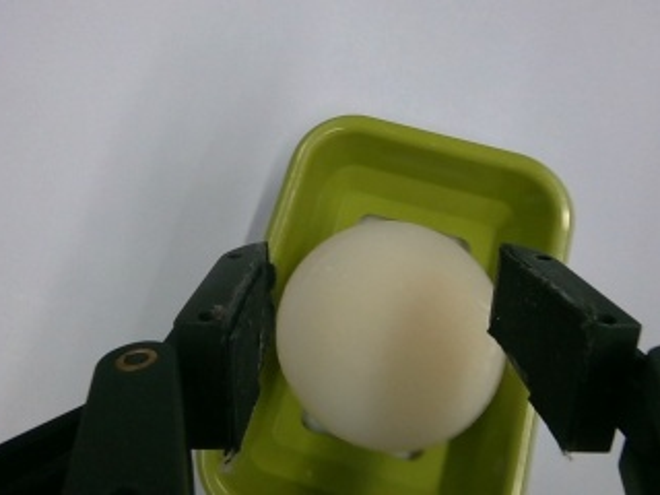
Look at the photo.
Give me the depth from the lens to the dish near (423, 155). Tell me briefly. Close to 14.9 cm.
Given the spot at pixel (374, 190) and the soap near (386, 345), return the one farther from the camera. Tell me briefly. The spot at pixel (374, 190) sits farther back.
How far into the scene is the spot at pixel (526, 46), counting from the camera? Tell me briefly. Depth: 19.4 cm.
